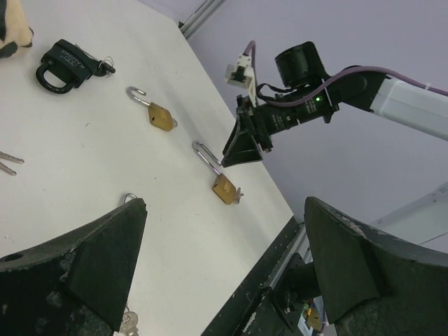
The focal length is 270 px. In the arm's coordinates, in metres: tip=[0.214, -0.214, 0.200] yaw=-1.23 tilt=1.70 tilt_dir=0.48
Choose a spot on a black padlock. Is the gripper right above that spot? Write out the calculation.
Black padlock: at (66, 59)
Spot straight below the gripper: (61, 310)
Error right in the picture ≈ -0.139 m
Error up in the picture ≈ 0.267 m
Picture right, in the arm's axes = (cos(yaw), sin(yaw)) = (cos(-1.23), sin(-1.23)) = (0.334, -0.942)
Picture up, in the arm's axes = (-sin(yaw), cos(yaw)) = (0.942, 0.334)
Move = error right × picture right + error up × picture up = -0.139 × (0.334, -0.942) + 0.267 × (0.942, 0.334) = (0.205, 0.220) m
Goal = tip + move = (0.214, -0.214) + (0.205, 0.220) = (0.419, 0.006) m
Distance to move = √(0.205² + 0.220²) = 0.301 m
Lined up (within 0.02 m)? 0.301 ≥ 0.02, so no
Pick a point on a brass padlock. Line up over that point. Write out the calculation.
Brass padlock: at (231, 195)
Spot straight below the gripper: (61, 310)
Error right in the picture ≈ 0.204 m
Error up in the picture ≈ 0.273 m
Picture right, in the arm's axes = (cos(yaw), sin(yaw)) = (cos(-1.23), sin(-1.23)) = (0.334, -0.942)
Picture up, in the arm's axes = (-sin(yaw), cos(yaw)) = (0.942, 0.334)
Move = error right × picture right + error up × picture up = 0.204 × (0.334, -0.942) + 0.273 × (0.942, 0.334) = (0.325, -0.101) m
Goal = tip + move = (0.214, -0.214) + (0.325, -0.101) = (0.539, -0.315) m
Distance to move = √(0.325² + (-0.101)²) = 0.340 m
Already lined up (within 0.02 m)? 0.340 ≥ 0.02, so no
